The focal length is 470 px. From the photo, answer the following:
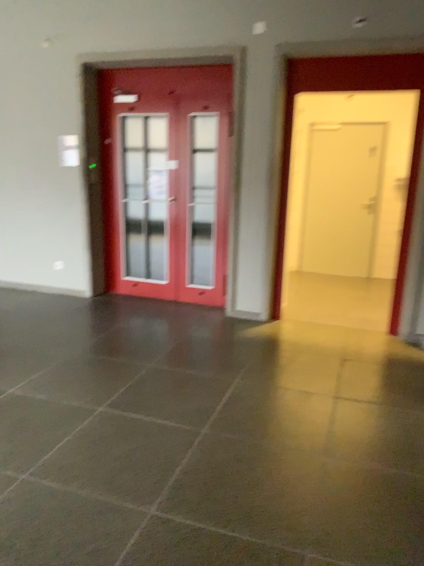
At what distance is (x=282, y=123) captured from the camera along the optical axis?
4234 mm

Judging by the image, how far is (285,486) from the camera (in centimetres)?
224

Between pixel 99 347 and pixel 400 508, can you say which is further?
pixel 99 347

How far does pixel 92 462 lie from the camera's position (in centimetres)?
238

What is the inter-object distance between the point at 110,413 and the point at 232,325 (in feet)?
6.10

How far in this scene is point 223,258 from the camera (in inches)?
191

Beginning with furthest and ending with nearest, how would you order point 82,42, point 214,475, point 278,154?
point 82,42 → point 278,154 → point 214,475

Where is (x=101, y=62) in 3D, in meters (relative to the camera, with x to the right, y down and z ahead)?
(-1.08, -2.11, 4.64)

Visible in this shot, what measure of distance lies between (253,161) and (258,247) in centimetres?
79

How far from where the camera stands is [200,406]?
2957 mm

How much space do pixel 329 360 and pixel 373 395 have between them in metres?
0.59

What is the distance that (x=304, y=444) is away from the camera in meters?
2.58

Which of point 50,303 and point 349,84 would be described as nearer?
point 349,84

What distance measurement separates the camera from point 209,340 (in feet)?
13.4

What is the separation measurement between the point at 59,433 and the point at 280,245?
8.82ft

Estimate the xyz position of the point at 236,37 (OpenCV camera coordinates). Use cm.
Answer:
(22, -209, 414)

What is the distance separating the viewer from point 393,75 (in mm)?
3908

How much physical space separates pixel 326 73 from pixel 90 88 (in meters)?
2.35

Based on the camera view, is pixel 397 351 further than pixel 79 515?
Yes

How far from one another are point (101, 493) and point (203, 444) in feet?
2.00

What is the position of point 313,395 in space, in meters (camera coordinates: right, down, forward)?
(0.68, 0.79, 3.13)

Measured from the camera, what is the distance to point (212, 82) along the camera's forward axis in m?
4.53

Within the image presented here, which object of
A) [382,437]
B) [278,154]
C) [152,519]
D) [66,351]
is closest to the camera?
[152,519]
